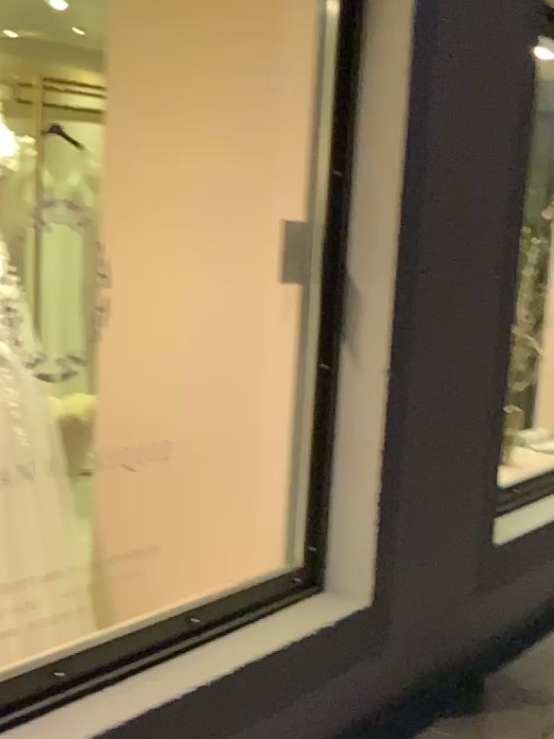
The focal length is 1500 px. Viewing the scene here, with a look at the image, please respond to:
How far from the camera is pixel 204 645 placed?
10.8 feet

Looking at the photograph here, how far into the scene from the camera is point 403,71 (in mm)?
3768

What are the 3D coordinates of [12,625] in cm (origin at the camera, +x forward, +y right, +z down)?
(345, -61, 59)

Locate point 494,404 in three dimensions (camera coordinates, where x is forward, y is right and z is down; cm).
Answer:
(441, 64, 10)

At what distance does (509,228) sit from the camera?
441 centimetres

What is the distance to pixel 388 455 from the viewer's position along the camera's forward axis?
3.88 m

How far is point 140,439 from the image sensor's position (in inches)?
158

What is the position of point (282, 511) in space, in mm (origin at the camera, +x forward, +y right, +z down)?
(3954, 14, 374)

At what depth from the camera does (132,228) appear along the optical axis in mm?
4007

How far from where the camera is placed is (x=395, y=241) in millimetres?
3808

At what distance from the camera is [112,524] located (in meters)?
4.01

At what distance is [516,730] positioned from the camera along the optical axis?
13.0 ft
